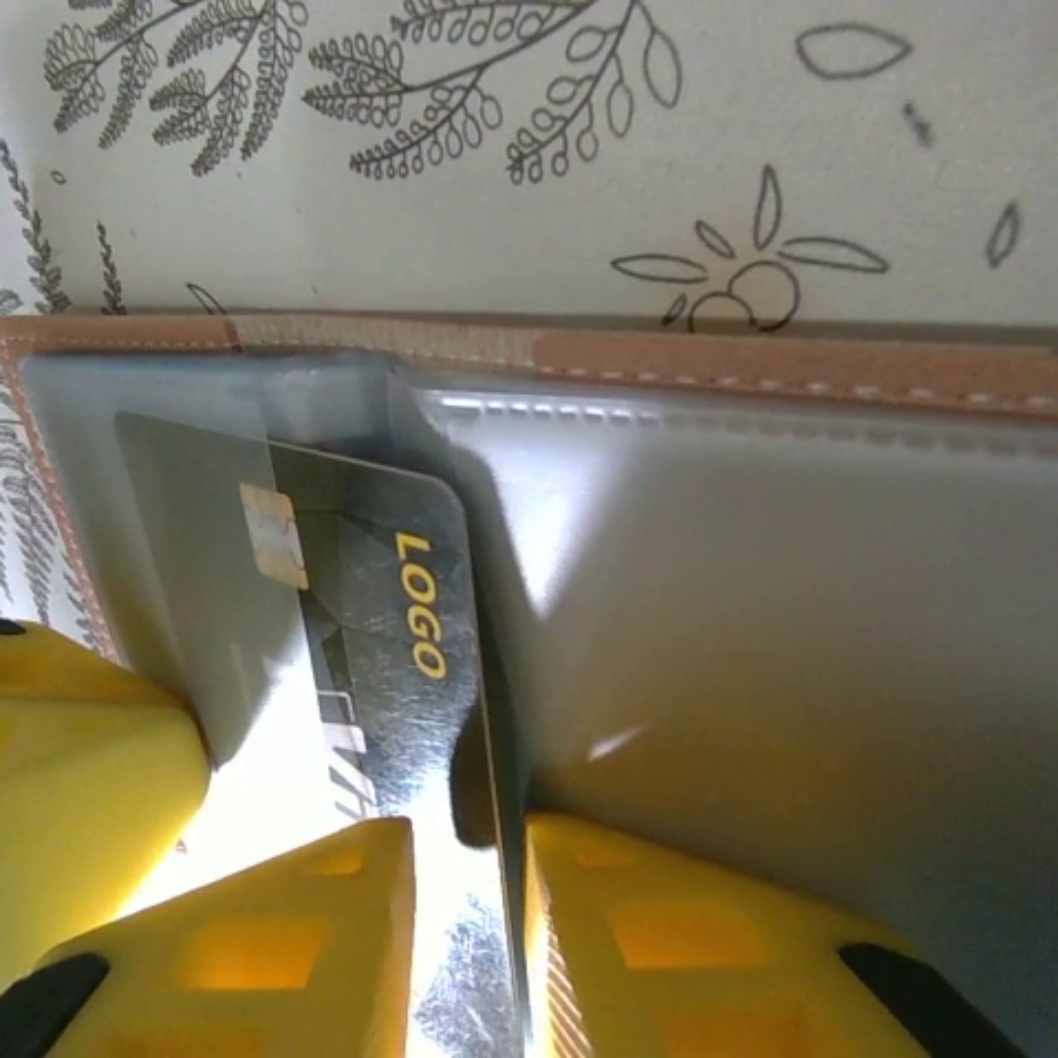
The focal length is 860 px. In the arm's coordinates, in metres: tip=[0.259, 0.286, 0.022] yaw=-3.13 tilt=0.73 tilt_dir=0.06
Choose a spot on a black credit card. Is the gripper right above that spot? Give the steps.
Black credit card: at (375, 620)
Spot straight below the gripper: (477, 848)
Gap right in the image ≈ -0.012 m
Gap up in the image ≈ 0.025 m
Image right, in the arm's axes = (cos(yaw), sin(yaw)) = (cos(-3.13), sin(-3.13)) = (-1.000, -0.012)
Image up, in the arm's axes = (-sin(yaw), cos(yaw)) = (0.012, -1.000)
Move = gap right × image right + gap up × image up = -0.012 × (-1.000, -0.012) + 0.025 × (0.012, -1.000) = (0.012, -0.025) m
Target = tip + move = (0.259, 0.286) + (0.012, -0.025) = (0.271, 0.261) m
Length of the move = √(0.012² + (-0.025)²) = 0.028 m
Lined up (within 0.02 m)? 0.028 ≥ 0.02, so no
